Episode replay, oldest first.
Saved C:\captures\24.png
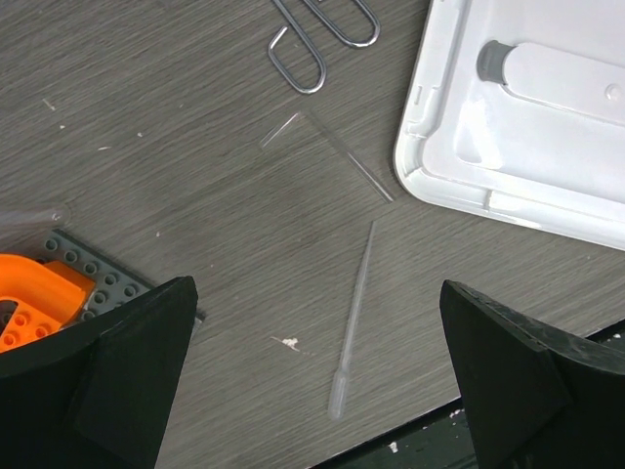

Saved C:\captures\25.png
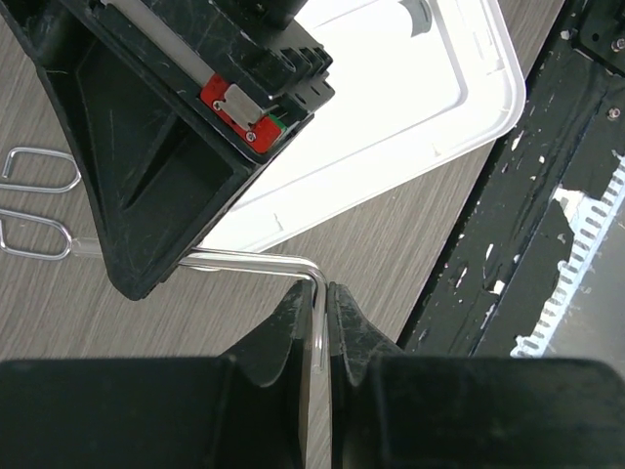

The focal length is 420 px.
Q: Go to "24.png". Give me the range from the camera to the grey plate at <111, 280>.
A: The distance from the camera to the grey plate at <111, 280> is 12.1 inches.
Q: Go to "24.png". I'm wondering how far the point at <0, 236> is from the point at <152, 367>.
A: In the real scene, the point at <152, 367> and the point at <0, 236> are separated by 10.8 inches, point to point.
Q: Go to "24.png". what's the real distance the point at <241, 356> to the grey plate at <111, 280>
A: The estimated distance from the grey plate at <111, 280> to the point at <241, 356> is 4.3 inches.
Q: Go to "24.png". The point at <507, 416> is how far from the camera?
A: The picture puts the point at <507, 416> at a depth of 3.7 inches.
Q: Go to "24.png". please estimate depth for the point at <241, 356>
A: The distance between the lens and the point at <241, 356> is 12.7 inches.
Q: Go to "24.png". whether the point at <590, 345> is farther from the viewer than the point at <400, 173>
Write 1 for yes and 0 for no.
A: 0
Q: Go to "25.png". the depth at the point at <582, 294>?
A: Measured from the camera, the point at <582, 294> is 14.7 inches away.
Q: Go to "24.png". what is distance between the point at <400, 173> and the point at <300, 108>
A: The point at <300, 108> lies at a distance from the point at <400, 173> of about 3.4 inches.
